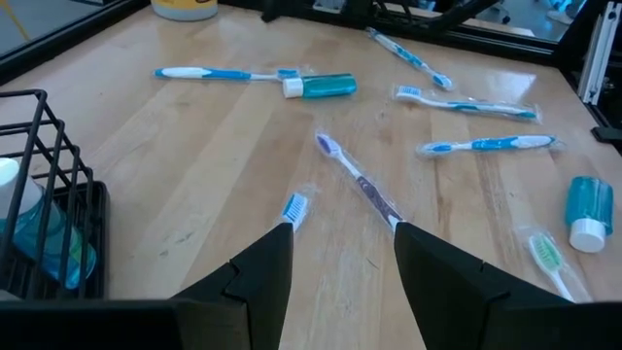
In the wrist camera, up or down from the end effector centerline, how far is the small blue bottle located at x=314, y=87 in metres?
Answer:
0.029 meters up
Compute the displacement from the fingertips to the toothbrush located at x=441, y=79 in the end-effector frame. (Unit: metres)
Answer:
0.171 meters right, then 0.036 meters up, then 0.372 meters forward
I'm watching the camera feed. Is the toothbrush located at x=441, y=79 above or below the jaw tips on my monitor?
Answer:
Above
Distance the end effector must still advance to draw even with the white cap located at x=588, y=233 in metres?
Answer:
0.136 meters
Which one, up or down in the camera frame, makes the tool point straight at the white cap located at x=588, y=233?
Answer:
Down
